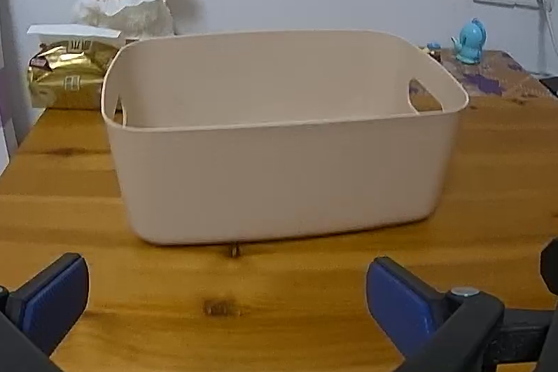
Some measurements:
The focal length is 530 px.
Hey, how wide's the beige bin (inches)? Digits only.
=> 10.3
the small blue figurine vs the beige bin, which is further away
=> small blue figurine
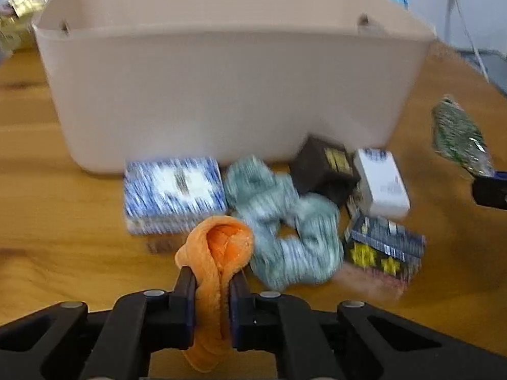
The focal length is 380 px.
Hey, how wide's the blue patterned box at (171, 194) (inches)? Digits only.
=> 2.5
